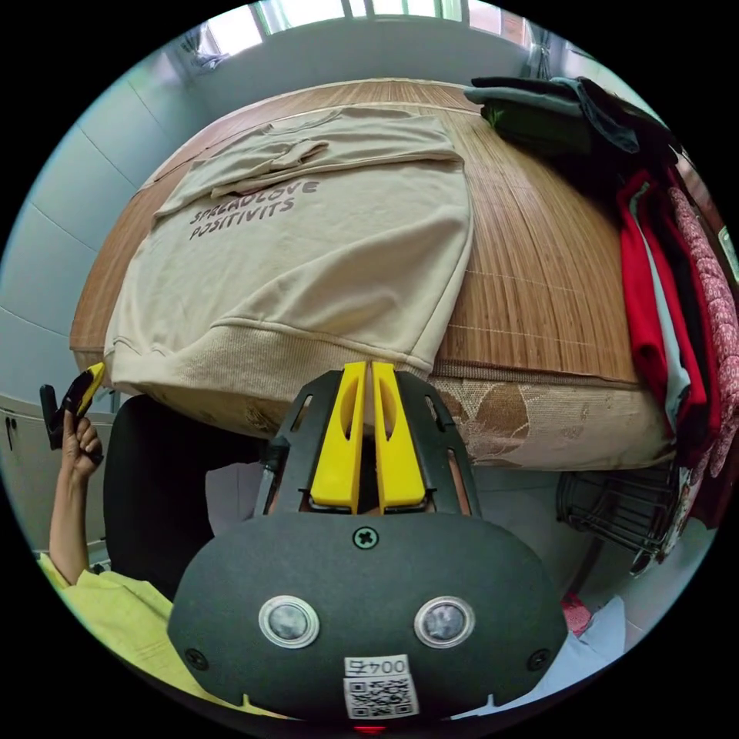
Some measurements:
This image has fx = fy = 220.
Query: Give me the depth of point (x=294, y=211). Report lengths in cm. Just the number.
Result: 25
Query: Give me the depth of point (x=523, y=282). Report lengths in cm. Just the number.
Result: 21
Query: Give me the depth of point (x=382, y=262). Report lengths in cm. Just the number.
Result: 19
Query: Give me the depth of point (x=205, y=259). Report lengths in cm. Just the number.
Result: 25
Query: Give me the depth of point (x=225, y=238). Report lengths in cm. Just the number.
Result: 26
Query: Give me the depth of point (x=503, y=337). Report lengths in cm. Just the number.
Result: 20
